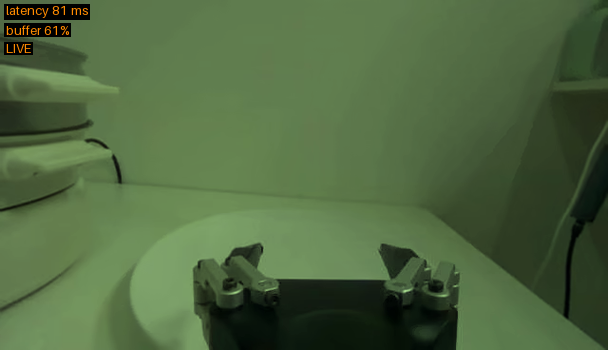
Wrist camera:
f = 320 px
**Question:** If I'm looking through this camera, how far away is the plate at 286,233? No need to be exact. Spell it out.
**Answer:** Forty-five centimetres

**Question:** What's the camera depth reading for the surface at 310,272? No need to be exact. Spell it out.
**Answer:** Thirty-seven centimetres

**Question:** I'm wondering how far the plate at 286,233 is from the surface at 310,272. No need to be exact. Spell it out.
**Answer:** Nine centimetres

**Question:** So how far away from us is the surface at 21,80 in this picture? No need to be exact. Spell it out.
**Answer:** Twenty-one centimetres

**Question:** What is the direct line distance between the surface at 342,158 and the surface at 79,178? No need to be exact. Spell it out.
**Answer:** Forty-three centimetres

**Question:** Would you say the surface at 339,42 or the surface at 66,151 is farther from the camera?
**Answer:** The surface at 339,42

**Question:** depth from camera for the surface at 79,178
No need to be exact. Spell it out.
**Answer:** Thirty-four centimetres

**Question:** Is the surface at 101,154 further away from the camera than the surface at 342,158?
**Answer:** No

